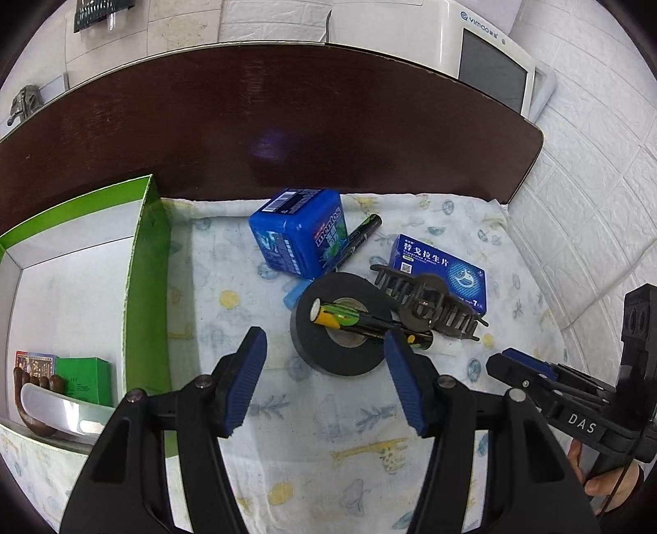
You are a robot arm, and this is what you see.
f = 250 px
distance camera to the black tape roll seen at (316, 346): 6.2 in
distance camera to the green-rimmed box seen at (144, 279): 5.3 in
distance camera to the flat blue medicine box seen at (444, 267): 9.0 in
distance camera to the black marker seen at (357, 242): 9.2 in
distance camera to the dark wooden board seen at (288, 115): 6.7 in
